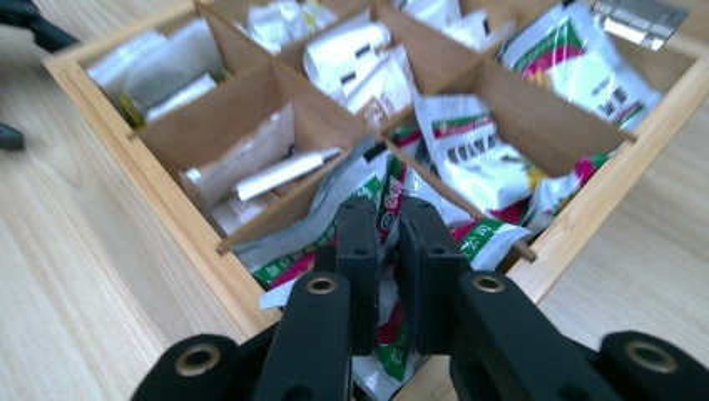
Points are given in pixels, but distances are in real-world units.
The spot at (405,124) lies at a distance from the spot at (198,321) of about 5.4 inches.
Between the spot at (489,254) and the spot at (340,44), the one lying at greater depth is the spot at (340,44).
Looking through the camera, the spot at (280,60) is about 6.6 inches away.
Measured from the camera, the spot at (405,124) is 5.8 inches away.
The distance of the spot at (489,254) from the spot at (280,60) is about 5.0 inches.
